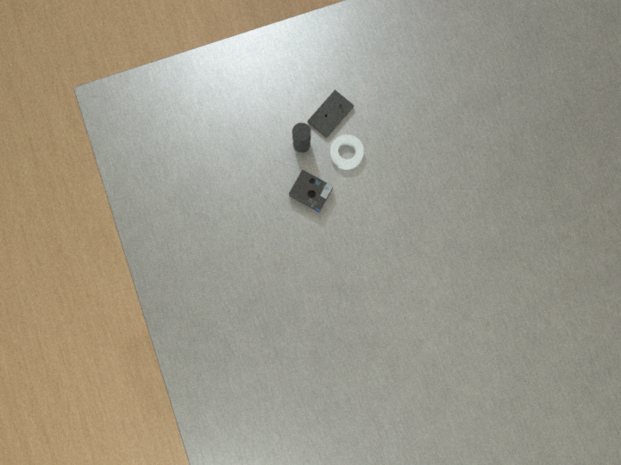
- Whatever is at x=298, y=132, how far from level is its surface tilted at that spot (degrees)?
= 1
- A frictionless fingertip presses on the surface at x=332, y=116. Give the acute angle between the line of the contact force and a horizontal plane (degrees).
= 89
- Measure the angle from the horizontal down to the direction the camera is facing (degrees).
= 82
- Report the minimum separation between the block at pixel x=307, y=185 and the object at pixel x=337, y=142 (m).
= 0.041
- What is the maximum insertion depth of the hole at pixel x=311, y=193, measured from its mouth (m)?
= 0.021
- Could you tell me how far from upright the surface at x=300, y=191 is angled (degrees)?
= 90
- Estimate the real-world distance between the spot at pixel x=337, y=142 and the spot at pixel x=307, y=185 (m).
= 0.100
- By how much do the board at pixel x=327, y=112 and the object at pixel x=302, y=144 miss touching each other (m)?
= 0.022
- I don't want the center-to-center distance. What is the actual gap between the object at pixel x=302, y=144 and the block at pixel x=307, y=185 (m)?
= 0.038
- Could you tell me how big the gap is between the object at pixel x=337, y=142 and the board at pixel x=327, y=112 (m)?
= 0.016
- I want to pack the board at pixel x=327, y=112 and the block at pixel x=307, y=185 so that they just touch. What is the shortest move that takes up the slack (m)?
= 0.079
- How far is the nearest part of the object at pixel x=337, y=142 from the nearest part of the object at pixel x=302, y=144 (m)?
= 0.037
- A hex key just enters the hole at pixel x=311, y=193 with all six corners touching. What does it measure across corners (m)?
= 0.015
